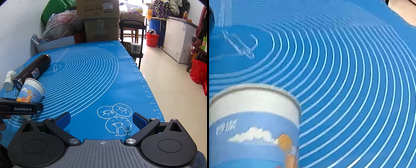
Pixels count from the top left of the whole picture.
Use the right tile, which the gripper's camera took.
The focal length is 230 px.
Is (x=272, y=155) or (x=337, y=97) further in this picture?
(x=337, y=97)

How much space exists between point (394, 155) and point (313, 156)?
7.6cm

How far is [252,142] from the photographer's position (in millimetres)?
115

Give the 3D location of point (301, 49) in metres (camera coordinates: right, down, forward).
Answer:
(-0.013, -0.046, 0.306)

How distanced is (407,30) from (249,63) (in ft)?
0.977

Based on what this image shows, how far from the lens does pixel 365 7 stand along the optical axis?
45.3 centimetres

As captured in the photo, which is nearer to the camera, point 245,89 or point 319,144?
point 245,89

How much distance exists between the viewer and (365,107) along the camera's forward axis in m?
0.238

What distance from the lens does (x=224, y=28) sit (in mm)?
341

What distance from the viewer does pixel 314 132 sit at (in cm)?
20.7

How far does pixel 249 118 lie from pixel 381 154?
0.130 metres

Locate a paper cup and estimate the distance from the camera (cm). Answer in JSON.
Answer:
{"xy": [253, 159], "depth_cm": 11.1}

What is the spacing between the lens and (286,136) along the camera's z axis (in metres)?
0.127

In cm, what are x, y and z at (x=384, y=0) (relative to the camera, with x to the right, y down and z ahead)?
(27.8, -31.2, 79.9)

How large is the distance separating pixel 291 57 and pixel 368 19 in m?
0.195

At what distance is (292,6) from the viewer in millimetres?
419

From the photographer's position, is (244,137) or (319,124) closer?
(244,137)

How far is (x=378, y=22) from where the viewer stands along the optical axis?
1.324 ft
